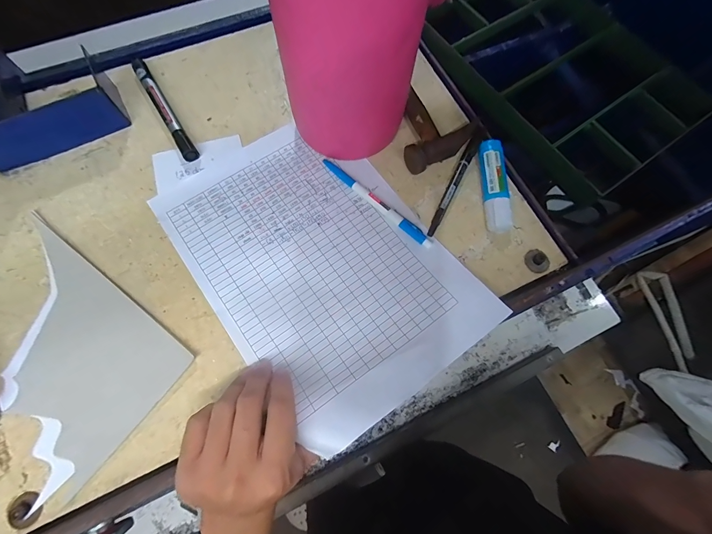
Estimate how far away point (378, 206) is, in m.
0.319
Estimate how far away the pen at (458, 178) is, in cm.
33.2
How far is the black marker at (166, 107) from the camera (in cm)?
34.4
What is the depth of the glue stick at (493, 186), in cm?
32.6
